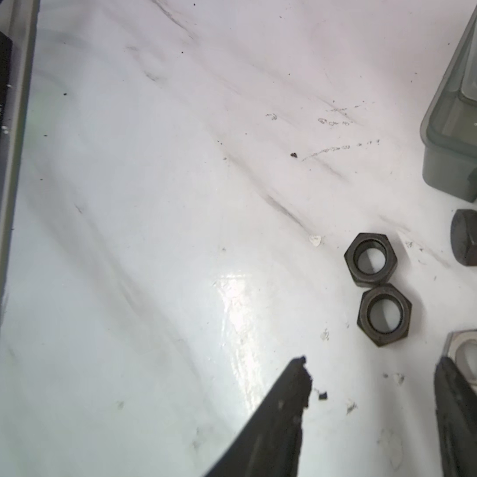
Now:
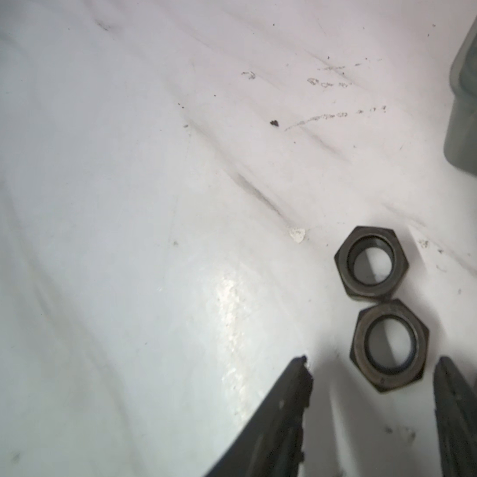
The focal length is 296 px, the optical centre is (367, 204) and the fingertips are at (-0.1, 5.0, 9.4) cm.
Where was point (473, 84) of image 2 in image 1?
[434, 137]
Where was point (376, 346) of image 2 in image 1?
[375, 316]
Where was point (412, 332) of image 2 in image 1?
[400, 305]
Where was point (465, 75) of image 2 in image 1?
[429, 130]
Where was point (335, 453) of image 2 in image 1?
[348, 392]
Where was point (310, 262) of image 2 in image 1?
[325, 259]
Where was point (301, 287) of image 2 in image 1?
[320, 278]
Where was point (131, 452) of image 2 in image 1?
[204, 398]
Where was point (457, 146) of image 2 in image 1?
[430, 173]
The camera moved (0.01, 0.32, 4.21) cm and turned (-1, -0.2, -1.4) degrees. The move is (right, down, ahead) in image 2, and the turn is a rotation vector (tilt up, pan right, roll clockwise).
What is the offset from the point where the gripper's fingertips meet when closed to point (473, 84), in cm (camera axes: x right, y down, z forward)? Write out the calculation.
Same point in image 1: (434, 137)
Lens distortion: small
Without the rotation = (434, 137) rotated by (1, 0.2, 1.4) degrees = (437, 133)
Disparity in y = 133 - 84 = 49 px
Pixels from centre = 133 - 204 = -71 px
Depth = (focal length × move down - pixels from centre × move ahead) / disparity = (296 × 0.32 - (-71) × 4.21) / 49 = (94.72 - (-298.91)) / 49 = 393.63 / 49 = 8.0 cm
Right of the camera ≈ 2.9 cm
Down from the camera ≈ -3.0 cm
Offset = (right, down, depth) - fingertips = (2.9, -3.0, 8.0) - (-0.1, 5.0, 9.4) = (3.0, -8.0, -1.4) cm
Between the fingers? no
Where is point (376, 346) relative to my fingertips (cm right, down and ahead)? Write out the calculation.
Same point in image 1: (375, 316)
Lens distortion: small
Without the rotation = (375, 316) rotated by (1, 0.2, 1.4) degrees = (373, 310)
Disparity in y = 310 - 346 = -36 px
Pixels from centre = 310 - 204 = 106 px
Depth = (focal length × move down - pixels from centre × move ahead) / disparity = (296 × 0.32 - 106 × 4.21) / (-36) = (94.72 - 446.26) / (-36) = -351.54 / (-36) = 9.8 cm
Right of the camera ≈ 0.3 cm
Down from the camera ≈ 4.4 cm
Offset = (right, down, depth) - fingertips = (0.3, 4.4, 9.8) - (-0.1, 5.0, 9.4) = (0.4, -0.6, 0.4) cm
Between the fingers? maybe
